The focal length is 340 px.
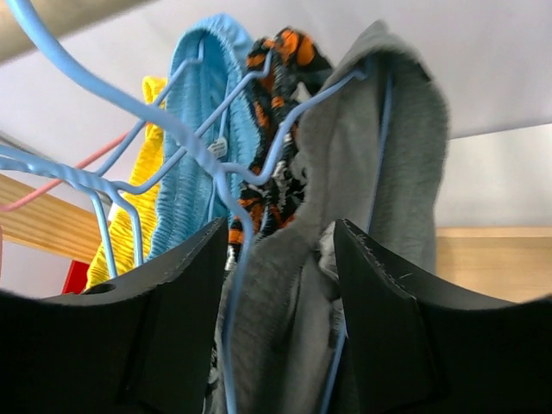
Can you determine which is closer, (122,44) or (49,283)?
(122,44)

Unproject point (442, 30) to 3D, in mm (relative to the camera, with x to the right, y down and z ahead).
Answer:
(194, -211, 394)

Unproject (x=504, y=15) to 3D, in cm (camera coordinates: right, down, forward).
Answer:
(25.3, -21.7, 37.2)

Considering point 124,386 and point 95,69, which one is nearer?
point 124,386

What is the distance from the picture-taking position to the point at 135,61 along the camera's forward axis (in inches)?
18.21

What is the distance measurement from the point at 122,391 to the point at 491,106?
1.886 ft

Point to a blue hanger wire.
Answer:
(172, 129)

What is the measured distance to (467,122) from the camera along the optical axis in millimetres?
516

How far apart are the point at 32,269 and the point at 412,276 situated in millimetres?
933

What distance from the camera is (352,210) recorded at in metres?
0.216

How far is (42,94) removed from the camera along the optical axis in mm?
530

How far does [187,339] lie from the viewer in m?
0.083

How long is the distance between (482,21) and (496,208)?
1.040 feet

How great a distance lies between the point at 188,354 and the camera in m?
0.084

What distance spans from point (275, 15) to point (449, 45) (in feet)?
0.712

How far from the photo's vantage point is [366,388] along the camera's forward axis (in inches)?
3.19

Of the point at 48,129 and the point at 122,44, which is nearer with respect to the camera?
the point at 122,44

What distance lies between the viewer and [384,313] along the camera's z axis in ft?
0.264
